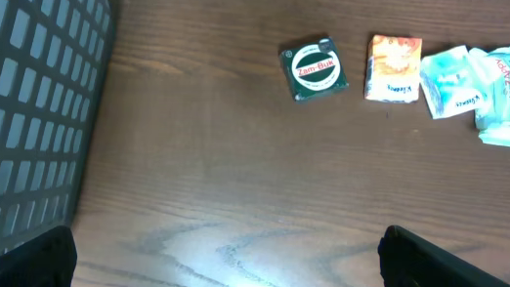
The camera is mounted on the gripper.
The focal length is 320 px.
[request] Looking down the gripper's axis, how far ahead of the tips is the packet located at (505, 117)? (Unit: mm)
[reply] 243
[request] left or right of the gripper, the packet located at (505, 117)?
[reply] right
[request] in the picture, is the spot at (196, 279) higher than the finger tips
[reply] no
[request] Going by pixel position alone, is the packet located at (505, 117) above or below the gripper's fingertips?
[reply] above
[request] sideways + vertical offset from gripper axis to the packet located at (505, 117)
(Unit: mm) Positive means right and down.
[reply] [306, 63]
